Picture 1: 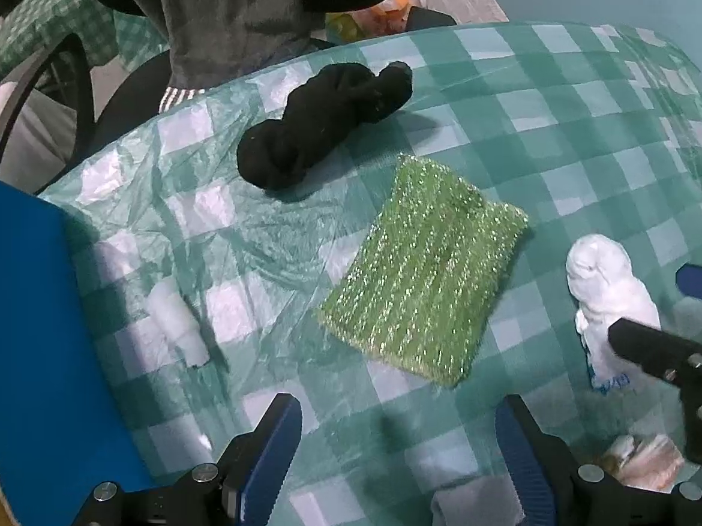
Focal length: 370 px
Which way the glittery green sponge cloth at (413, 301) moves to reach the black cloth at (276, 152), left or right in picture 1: left.
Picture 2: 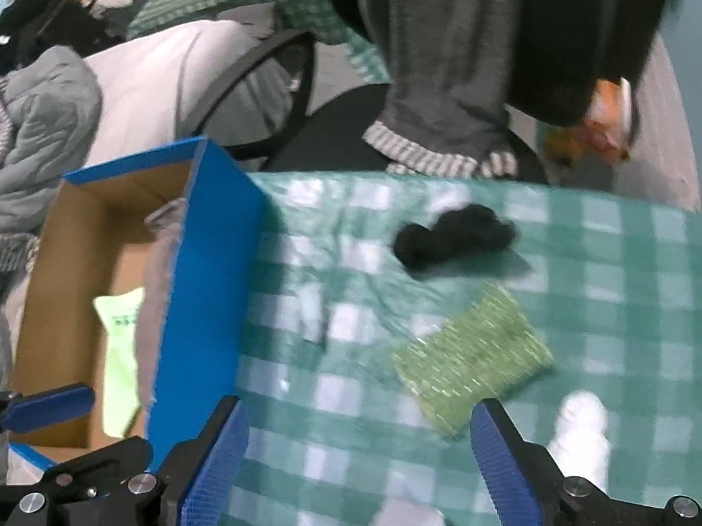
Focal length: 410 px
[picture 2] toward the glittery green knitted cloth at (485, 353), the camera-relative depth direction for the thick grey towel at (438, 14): closer
